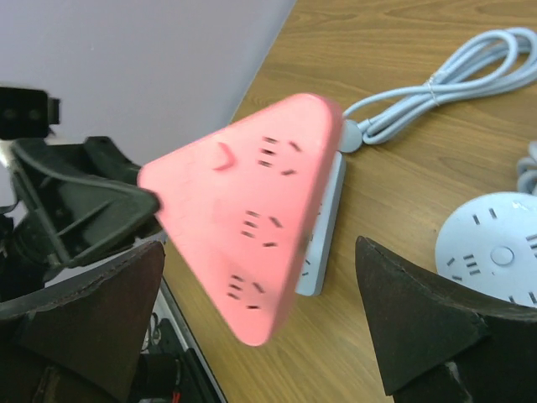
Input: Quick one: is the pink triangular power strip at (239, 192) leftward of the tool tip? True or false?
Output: True.
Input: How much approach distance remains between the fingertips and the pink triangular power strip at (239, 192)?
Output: Something like 1.7in.
